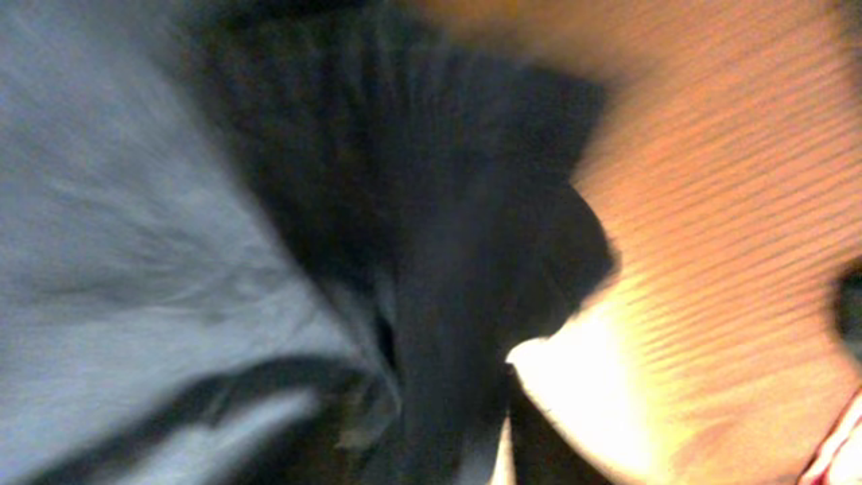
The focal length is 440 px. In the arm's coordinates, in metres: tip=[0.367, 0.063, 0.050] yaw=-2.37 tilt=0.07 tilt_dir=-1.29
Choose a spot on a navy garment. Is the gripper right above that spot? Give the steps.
Navy garment: at (301, 229)
Going straight down, the gripper lands at: (422, 289)
Gap right in the image ≈ -0.039 m
Gap up in the image ≈ 0.020 m
Image right, in the arm's axes = (cos(yaw), sin(yaw)) = (cos(-2.37), sin(-2.37)) = (-0.717, -0.697)
Image up, in the arm's axes = (-sin(yaw), cos(yaw)) = (0.697, -0.717)
Move = gap right × image right + gap up × image up = -0.039 × (-0.717, -0.697) + 0.020 × (0.697, -0.717) = (0.042, 0.013) m
Goal = tip + move = (0.367, 0.063) + (0.042, 0.013) = (0.409, 0.076) m
Distance to move = √(0.042² + 0.013²) = 0.044 m
Lined up (within 0.02 m)? 0.044 ≥ 0.02, so no
